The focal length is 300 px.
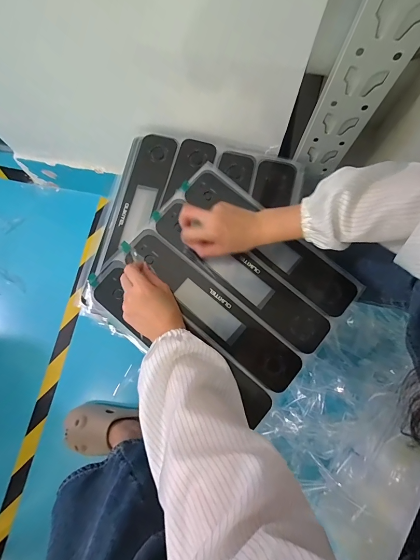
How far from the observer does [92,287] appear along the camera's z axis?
0.46 meters

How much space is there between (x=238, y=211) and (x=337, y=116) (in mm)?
203

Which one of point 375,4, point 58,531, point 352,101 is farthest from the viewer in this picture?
point 58,531

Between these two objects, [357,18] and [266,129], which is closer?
[357,18]

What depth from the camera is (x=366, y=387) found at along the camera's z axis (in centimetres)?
62.1

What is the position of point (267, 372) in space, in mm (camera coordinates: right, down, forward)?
(84, 134, 431)

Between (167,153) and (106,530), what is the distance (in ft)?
1.85

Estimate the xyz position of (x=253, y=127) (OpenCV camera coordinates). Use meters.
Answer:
(0.075, -0.262, 0.511)

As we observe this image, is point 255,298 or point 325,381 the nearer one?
point 255,298

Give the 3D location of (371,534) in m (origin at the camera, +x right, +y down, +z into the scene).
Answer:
(0.266, 0.421, 0.490)

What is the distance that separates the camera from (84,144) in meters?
0.69

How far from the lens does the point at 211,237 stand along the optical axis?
41.9 cm

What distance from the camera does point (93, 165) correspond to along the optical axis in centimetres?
72.4

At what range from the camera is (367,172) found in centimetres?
34.1

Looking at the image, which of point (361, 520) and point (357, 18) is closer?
point (357, 18)

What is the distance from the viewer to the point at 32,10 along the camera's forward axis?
1.653 feet

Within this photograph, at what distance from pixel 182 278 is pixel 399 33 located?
386mm

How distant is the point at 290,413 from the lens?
662 mm

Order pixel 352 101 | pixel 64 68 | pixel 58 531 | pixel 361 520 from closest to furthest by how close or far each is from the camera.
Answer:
pixel 352 101 → pixel 58 531 → pixel 361 520 → pixel 64 68

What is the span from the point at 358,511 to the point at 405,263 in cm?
46.8

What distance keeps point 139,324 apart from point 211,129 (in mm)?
367

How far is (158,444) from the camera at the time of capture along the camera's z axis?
32.9 centimetres

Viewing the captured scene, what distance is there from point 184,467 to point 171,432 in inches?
1.32
